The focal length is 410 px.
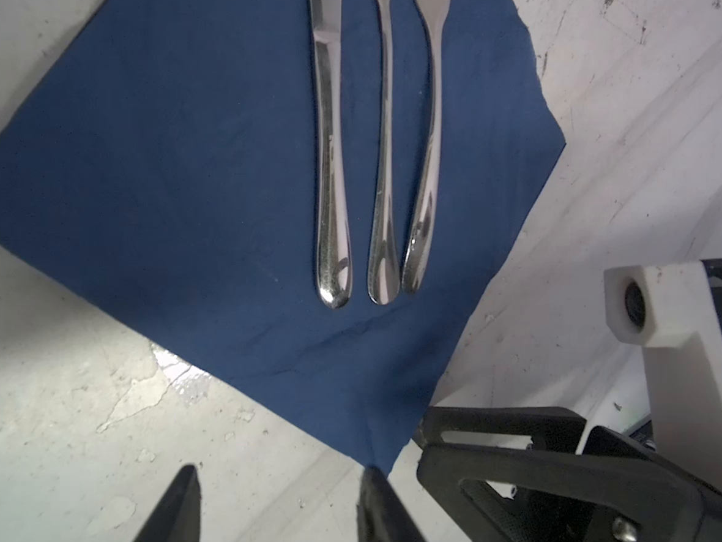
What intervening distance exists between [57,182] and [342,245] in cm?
10.3

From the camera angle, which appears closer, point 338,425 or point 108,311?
point 108,311

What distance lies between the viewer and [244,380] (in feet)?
0.514

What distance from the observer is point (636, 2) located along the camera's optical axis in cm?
27.4

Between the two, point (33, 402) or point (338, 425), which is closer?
point (33, 402)

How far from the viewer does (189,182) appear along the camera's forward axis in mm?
129

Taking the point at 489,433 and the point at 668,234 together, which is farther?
the point at 668,234

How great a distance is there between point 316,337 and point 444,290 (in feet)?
0.244

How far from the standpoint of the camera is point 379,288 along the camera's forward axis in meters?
0.190

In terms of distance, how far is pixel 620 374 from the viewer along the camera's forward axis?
366mm

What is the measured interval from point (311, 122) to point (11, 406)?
134 mm

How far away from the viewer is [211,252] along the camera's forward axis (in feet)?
0.454

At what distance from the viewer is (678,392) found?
0.622 feet

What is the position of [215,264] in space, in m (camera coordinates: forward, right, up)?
(0.140, -0.052, 0.002)

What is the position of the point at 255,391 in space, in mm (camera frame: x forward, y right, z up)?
(161, -43, -44)

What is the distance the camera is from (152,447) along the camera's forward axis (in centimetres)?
14.2

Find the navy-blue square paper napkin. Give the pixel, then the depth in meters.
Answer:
(183,148), 0.126 meters

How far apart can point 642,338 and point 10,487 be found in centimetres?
23.5
